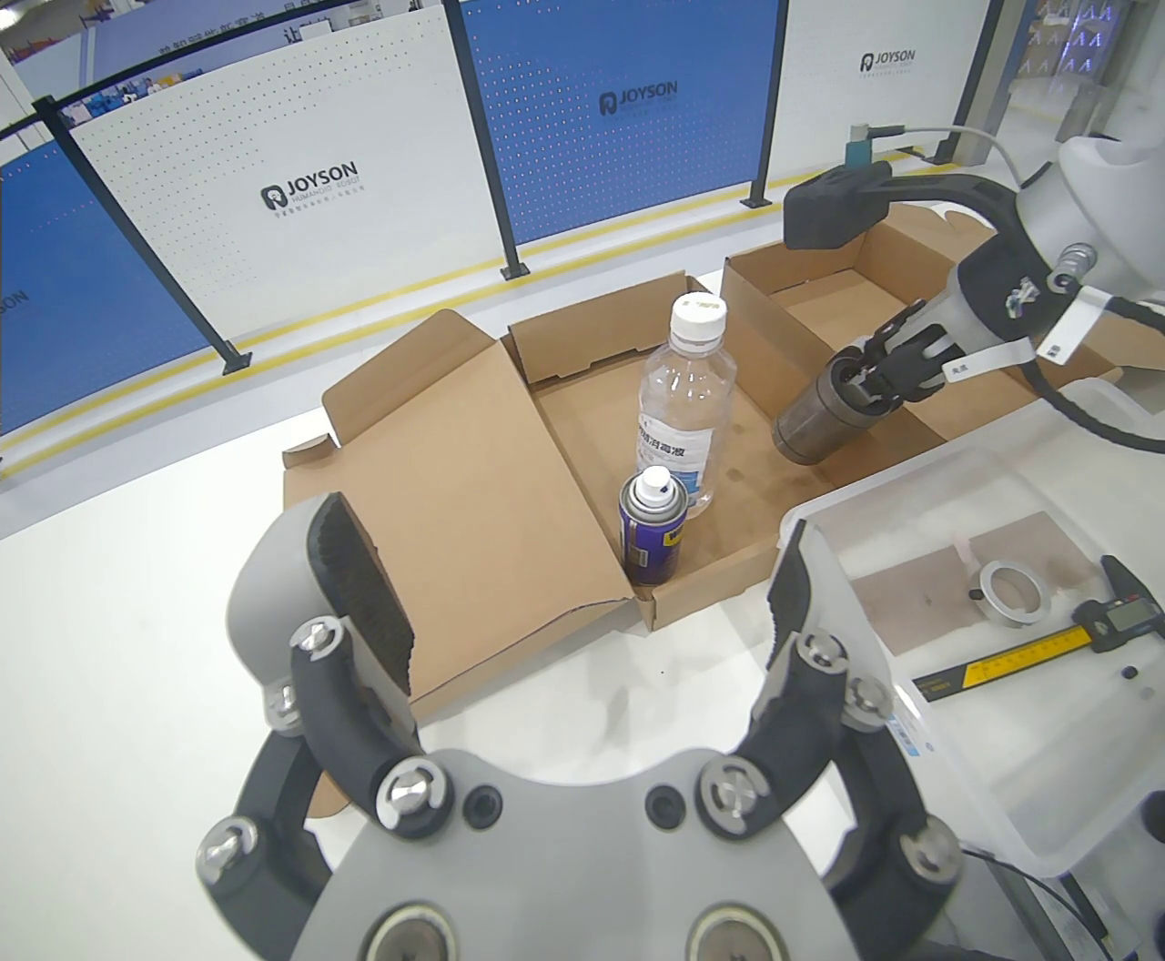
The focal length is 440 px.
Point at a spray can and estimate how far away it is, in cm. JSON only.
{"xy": [653, 501], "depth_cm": 26.5}
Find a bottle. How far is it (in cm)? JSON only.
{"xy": [689, 379], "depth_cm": 26.3}
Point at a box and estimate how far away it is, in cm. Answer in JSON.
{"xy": [811, 301], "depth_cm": 52.3}
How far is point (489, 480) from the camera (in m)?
0.358
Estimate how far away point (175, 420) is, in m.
1.921
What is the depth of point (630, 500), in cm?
27.2
